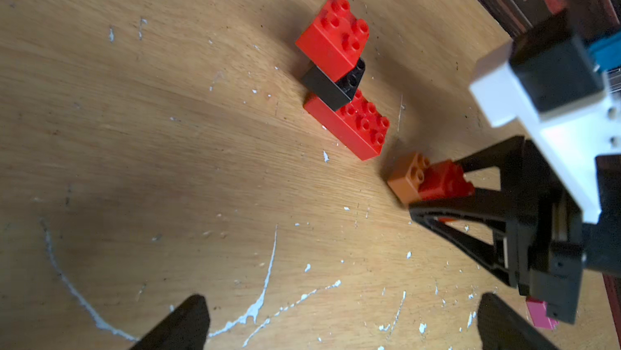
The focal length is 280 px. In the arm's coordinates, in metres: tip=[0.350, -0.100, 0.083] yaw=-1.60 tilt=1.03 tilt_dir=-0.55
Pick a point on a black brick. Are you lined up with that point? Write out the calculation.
Black brick: at (334, 85)
Where the gripper would land if lowered vertically: (249, 291)
Gap right in the picture ~ 0.025 m
Gap up in the picture ~ 0.109 m
Picture right, in the arm's axes = (cos(yaw), sin(yaw)) = (cos(-1.60), sin(-1.60)) = (-0.029, -1.000)
Picture up, in the arm's axes = (-sin(yaw), cos(yaw)) = (1.000, -0.029)
Move = gap right * picture right + gap up * picture up = 0.025 * (-0.029, -1.000) + 0.109 * (1.000, -0.029) = (0.108, -0.028) m
New position = tip + move = (0.350, -0.100) + (0.108, -0.028) = (0.458, -0.128) m
Distance to move = sqrt(0.108**2 + (-0.028)**2) = 0.112 m
Lined up (within 0.02 m)? 0.112 >= 0.02, so no
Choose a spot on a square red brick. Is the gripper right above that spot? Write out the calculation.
Square red brick: at (334, 37)
Where the gripper would land if lowered vertically: (249, 291)
Gap right in the picture ~ 0.008 m
Gap up in the picture ~ 0.121 m
Picture right, in the arm's axes = (cos(yaw), sin(yaw)) = (cos(-1.60), sin(-1.60)) = (-0.029, -1.000)
Picture up, in the arm's axes = (-sin(yaw), cos(yaw)) = (1.000, -0.029)
Move = gap right * picture right + gap up * picture up = 0.008 * (-0.029, -1.000) + 0.121 * (1.000, -0.029) = (0.121, -0.012) m
New position = tip + move = (0.350, -0.100) + (0.121, -0.012) = (0.471, -0.112) m
Distance to move = sqrt(0.121**2 + (-0.012)**2) = 0.122 m
Lined up (within 0.02 m)? 0.122 >= 0.02, so no
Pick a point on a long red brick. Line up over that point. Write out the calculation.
Long red brick: at (354, 125)
Where the gripper would land if lowered vertically: (249, 291)
Gap right in the picture ~ 0.056 m
Gap up in the picture ~ 0.099 m
Picture right, in the arm's axes = (cos(yaw), sin(yaw)) = (cos(-1.60), sin(-1.60)) = (-0.029, -1.000)
Picture up, in the arm's axes = (-sin(yaw), cos(yaw)) = (1.000, -0.029)
Move = gap right * picture right + gap up * picture up = 0.056 * (-0.029, -1.000) + 0.099 * (1.000, -0.029) = (0.097, -0.059) m
New position = tip + move = (0.350, -0.100) + (0.097, -0.059) = (0.447, -0.159) m
Distance to move = sqrt(0.097**2 + (-0.059)**2) = 0.114 m
Lined up before moving (within 0.02 m)? 0.114 >= 0.02, so no
